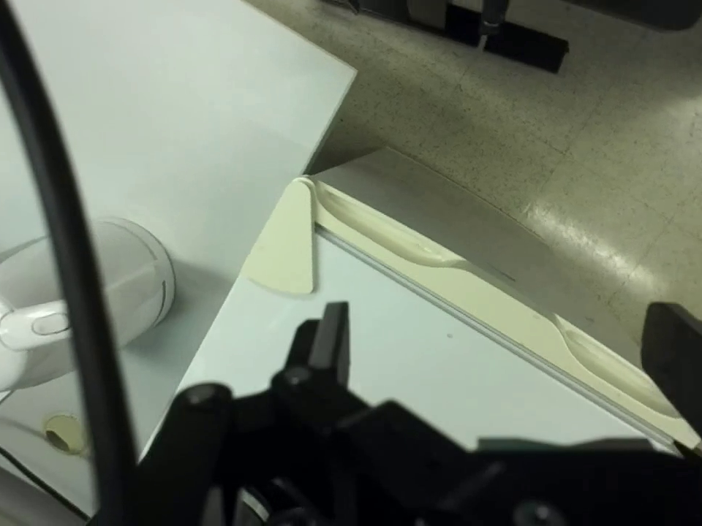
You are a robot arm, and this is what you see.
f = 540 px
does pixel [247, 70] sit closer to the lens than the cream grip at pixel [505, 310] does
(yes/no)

No.

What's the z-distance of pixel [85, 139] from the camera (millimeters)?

753

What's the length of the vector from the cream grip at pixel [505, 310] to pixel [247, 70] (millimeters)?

436

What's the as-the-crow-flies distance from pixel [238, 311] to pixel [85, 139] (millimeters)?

355

